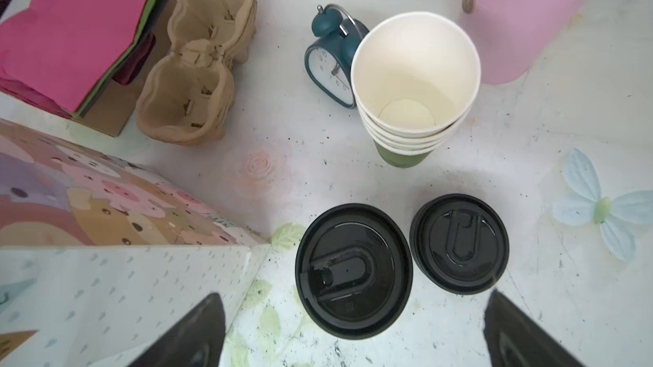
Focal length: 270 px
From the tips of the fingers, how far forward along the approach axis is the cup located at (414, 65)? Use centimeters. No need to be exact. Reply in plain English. About 17 cm, forward only.
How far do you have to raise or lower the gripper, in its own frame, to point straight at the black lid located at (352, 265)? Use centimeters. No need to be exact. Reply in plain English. Move 6 cm down.
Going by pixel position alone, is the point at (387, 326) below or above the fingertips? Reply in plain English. The point at (387, 326) appears below the fingertips in the image.
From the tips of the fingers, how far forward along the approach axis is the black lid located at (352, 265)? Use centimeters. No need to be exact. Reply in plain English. About 8 cm, forward only.
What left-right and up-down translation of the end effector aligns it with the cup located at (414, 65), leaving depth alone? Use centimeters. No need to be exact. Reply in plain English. That's 5 cm right and 5 cm up.
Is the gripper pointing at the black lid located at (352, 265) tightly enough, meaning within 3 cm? no
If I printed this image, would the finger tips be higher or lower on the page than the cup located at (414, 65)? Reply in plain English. The finger tips are lower in the image.
